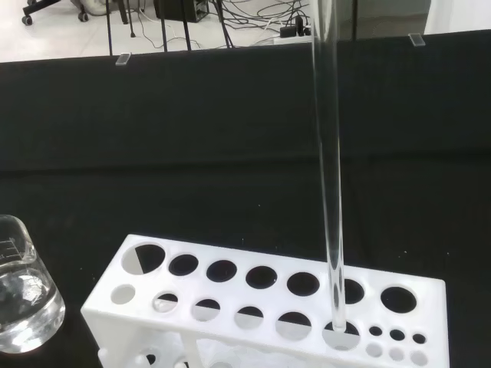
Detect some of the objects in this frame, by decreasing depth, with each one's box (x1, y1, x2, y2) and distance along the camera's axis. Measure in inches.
1. black cable: [224, 8, 290, 28], 110.8 in
2. black cable: [224, 3, 292, 22], 110.5 in
3. white power strip: [273, 35, 312, 44], 99.5 in
4. glass beaker: [0, 215, 65, 353], 14.8 in
5. white test tube rack: [82, 235, 450, 368], 12.4 in

